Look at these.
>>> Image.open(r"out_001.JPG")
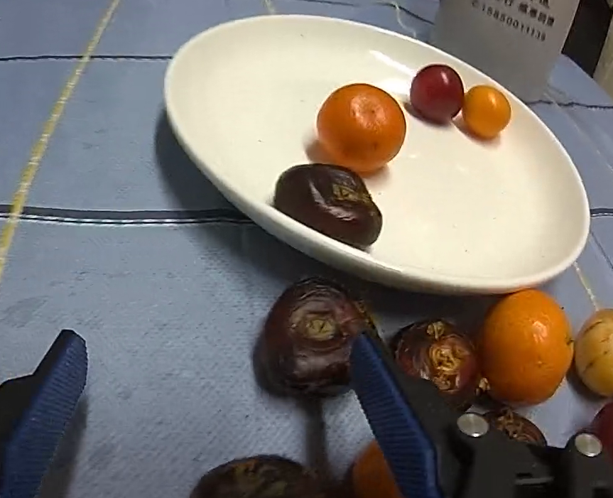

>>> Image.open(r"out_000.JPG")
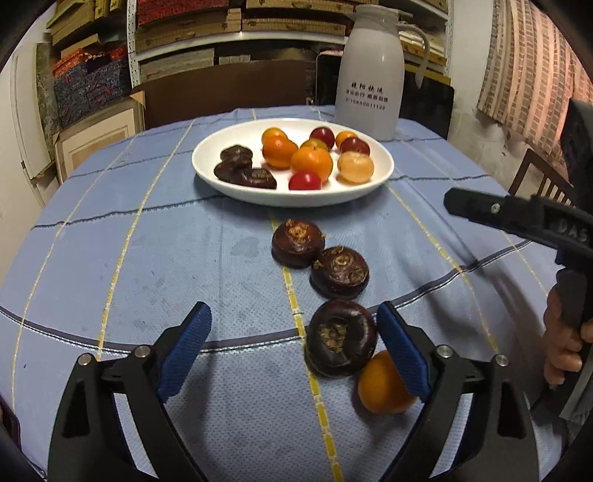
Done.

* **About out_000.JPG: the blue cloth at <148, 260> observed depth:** 177 millimeters
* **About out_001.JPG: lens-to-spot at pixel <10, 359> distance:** 129 millimeters
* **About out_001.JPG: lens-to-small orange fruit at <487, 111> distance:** 272 millimeters
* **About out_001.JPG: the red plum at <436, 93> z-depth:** 269 millimeters
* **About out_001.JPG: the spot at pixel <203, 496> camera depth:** 100 millimeters
